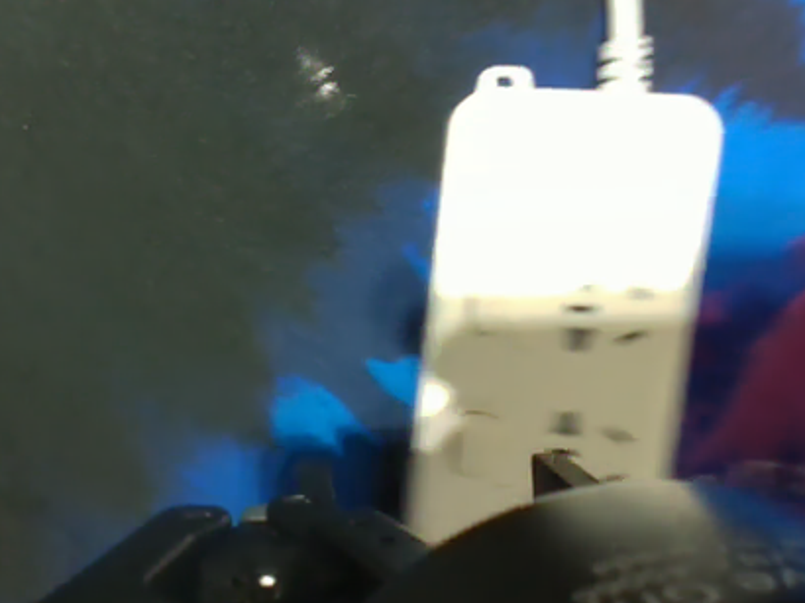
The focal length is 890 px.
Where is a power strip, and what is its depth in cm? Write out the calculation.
Pixel: (580, 167)
Endpoints: (430, 298), (692, 333)
Apparent size = √((692 - 430)² + (333 - 298)²) = 264 px
True size ≈ 8.0 cm
Depth = focal length · true size / apparent size = 890 · 8.0 / 264 = 27.0 cm
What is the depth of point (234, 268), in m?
0.29
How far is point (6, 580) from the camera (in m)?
0.31
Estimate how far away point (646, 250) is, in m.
0.27
